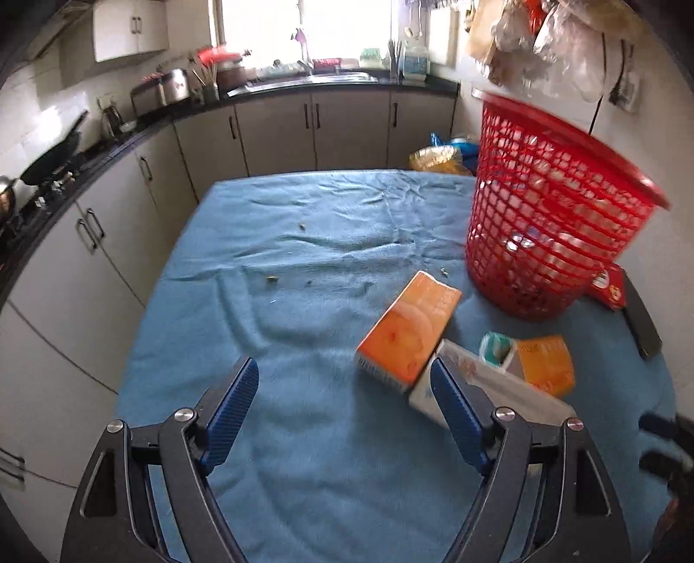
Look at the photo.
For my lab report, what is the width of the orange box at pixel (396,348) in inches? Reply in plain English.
The orange box at pixel (396,348) is roughly 2 in across.
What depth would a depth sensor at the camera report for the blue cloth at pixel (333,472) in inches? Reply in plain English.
The camera is separated from the blue cloth at pixel (333,472) by 6 in.
